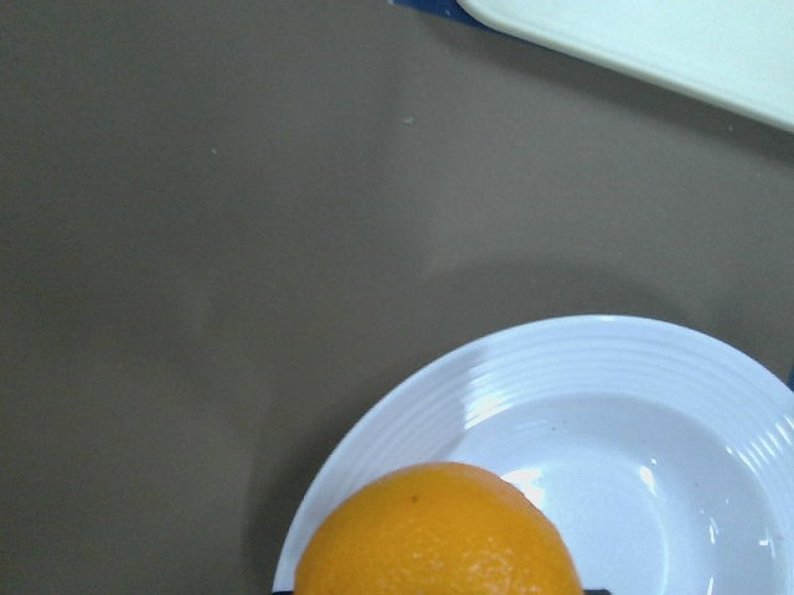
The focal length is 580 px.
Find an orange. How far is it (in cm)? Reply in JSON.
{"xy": [441, 534], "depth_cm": 13.6}
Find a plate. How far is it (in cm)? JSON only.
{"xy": [620, 434], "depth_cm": 21.0}
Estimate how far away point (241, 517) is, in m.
0.210
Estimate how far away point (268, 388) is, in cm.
20.7
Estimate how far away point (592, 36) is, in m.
0.207
